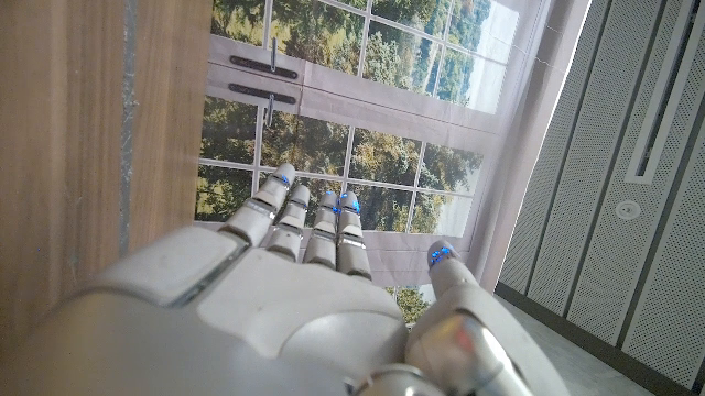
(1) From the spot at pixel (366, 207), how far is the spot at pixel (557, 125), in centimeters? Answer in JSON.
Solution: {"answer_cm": 126.0}
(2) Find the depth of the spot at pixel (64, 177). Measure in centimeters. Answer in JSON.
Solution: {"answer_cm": 17.1}
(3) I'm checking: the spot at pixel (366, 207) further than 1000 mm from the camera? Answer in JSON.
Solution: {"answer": false}
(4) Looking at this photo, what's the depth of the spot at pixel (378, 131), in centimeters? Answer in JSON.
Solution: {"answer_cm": 58.4}
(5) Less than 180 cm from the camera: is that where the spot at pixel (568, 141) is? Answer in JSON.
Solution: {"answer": true}
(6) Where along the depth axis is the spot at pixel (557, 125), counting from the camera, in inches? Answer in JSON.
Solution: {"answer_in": 49.9}
